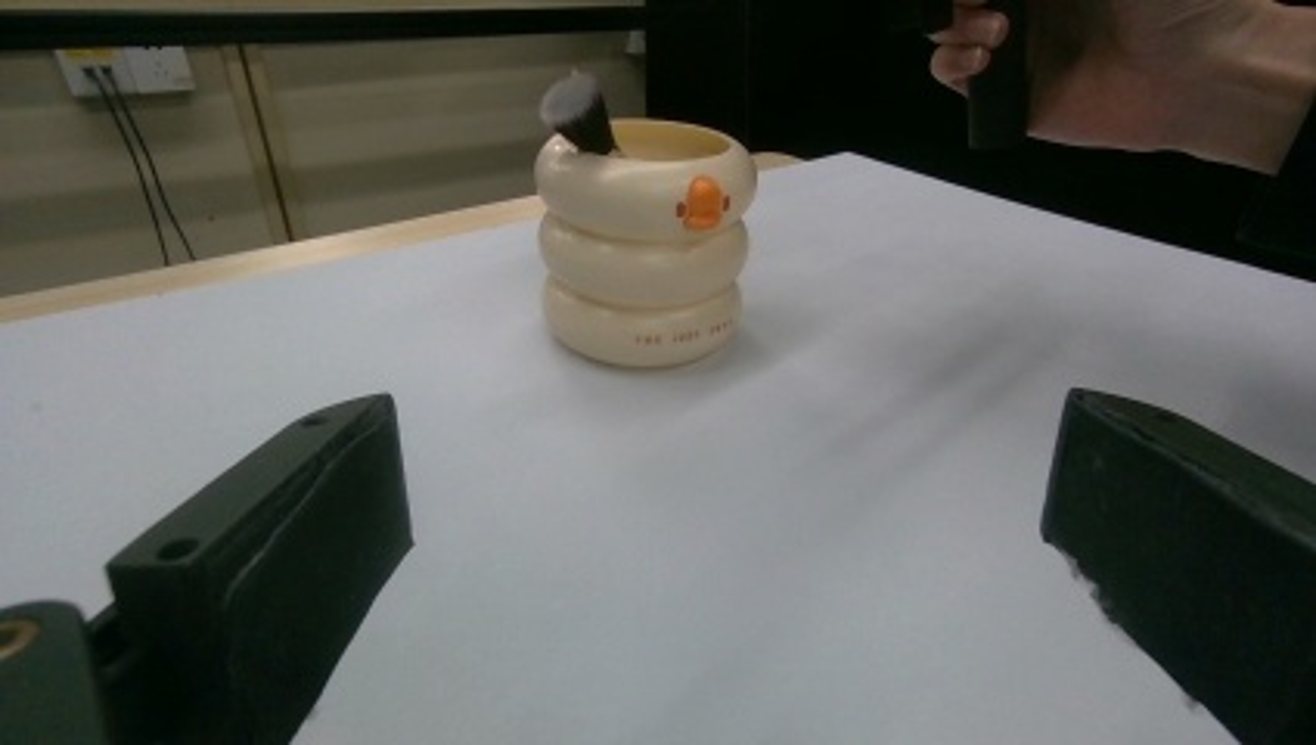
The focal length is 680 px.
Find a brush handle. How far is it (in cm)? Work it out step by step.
Position in the image: (997, 85)
Endpoints: (976, 74), (1025, 74)
Span in the image = 1025 - 976 = 49 px
Physical span ≈ 2.2 cm
Depth = focal length · physical span / span in the image = 680 · 2.2 / 49 = 30.5 cm
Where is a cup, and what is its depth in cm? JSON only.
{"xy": [640, 225], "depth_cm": 28.1}
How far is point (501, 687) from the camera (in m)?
0.185
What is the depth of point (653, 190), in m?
0.274
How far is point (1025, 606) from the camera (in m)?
0.216
